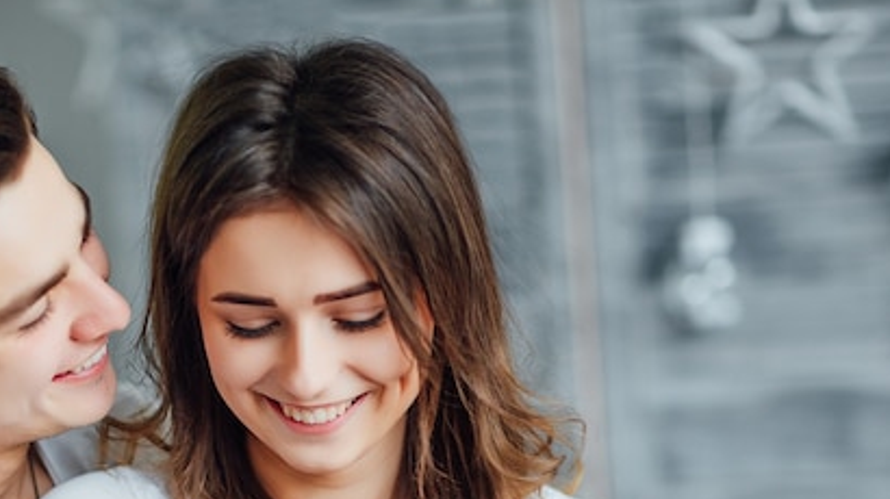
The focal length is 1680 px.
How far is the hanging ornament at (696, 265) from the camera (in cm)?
289.5
